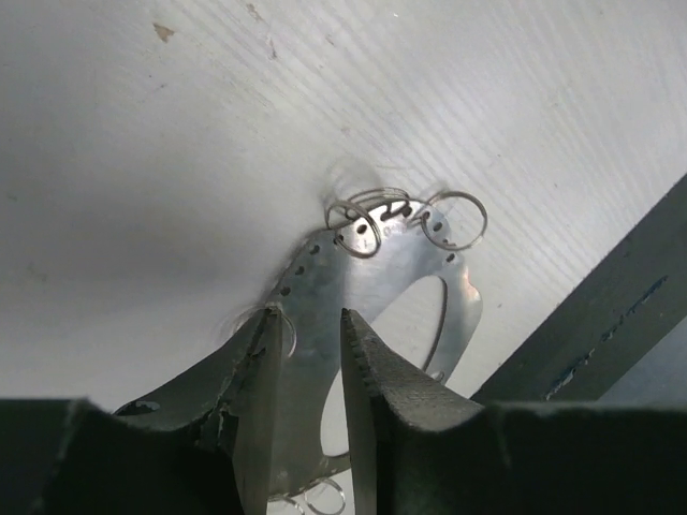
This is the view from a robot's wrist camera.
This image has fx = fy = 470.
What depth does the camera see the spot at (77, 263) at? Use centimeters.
13.2
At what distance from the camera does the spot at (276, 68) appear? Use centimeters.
12.9
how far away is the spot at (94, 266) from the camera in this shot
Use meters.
0.135
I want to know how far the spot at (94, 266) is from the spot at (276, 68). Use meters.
0.079
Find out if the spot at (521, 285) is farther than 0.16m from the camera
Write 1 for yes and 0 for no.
1
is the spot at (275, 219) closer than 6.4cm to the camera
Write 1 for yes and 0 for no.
0
